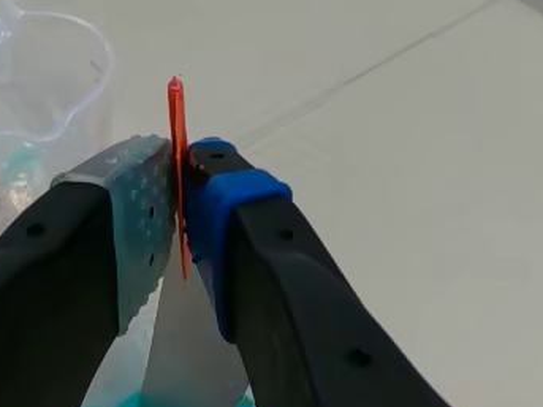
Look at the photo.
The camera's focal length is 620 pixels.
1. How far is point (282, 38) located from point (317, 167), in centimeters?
11.8
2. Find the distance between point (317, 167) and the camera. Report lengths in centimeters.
38.7
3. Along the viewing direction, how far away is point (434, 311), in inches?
13.5
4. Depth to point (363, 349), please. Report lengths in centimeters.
6.9
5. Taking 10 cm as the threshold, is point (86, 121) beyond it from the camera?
yep
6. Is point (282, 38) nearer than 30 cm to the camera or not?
nope
